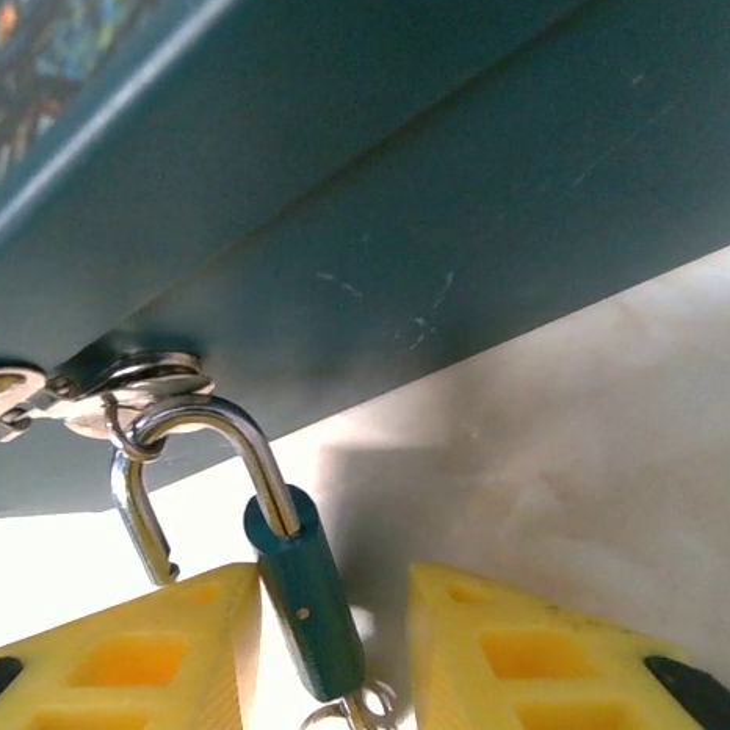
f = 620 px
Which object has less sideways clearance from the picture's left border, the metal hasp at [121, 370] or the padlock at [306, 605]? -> the metal hasp
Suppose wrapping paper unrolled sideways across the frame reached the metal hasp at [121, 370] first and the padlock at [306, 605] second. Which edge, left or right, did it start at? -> left
